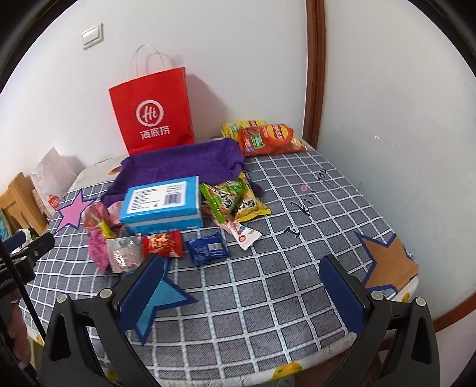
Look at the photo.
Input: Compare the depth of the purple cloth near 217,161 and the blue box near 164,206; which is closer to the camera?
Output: the blue box
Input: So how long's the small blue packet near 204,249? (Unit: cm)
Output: 5.8 cm
